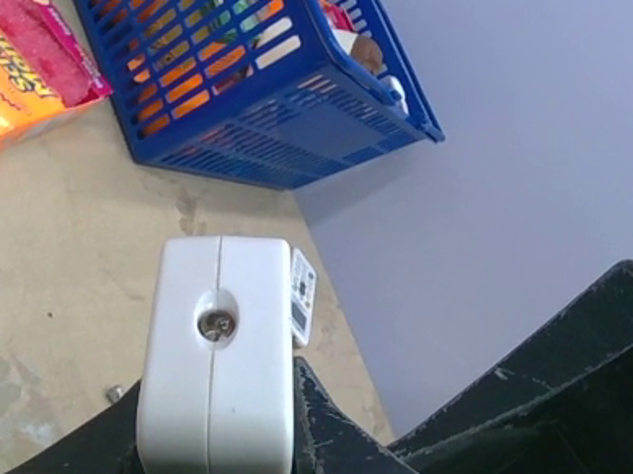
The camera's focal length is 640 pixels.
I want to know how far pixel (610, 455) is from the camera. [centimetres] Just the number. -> 17.6
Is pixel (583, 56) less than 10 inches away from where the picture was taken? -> Nope.
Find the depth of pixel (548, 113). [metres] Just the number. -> 0.785
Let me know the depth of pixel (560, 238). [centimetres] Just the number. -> 77.7
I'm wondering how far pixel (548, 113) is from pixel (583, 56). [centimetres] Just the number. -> 7.4
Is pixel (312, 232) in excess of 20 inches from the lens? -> Yep.
